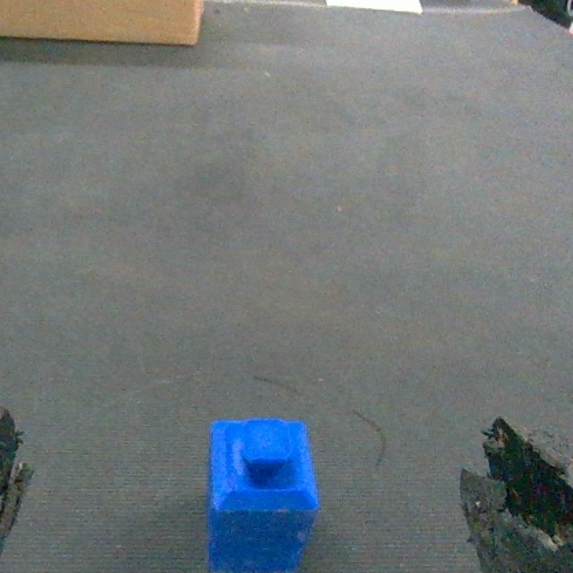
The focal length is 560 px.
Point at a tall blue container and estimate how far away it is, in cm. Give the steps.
Location: (261, 477)
Opposite edges: (208, 496), (318, 496)
Size in the image = 318 − 208 = 110 px
Physical size ≈ 4.7 cm
Depth = focal length × physical size / size in the image = 560 × 4.7 / 110 = 23.9 cm
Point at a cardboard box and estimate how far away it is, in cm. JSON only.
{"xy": [151, 6], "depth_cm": 91.0}
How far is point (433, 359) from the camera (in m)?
0.402
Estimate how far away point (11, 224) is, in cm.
51.7
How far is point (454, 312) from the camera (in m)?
0.443
